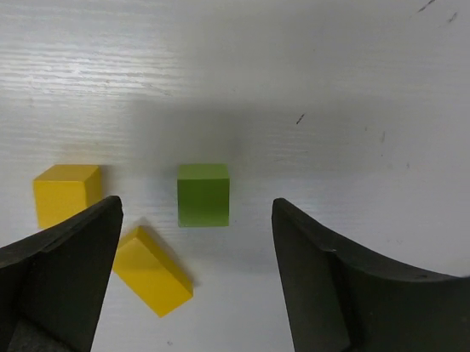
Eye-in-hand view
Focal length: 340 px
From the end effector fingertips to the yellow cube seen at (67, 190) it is 6.0 cm.
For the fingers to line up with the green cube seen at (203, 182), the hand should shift 0.4 cm to the right.
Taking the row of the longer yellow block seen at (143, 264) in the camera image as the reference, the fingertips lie above it.
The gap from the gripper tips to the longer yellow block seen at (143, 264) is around 5.8 cm.
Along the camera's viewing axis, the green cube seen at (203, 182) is 15.7 cm out.
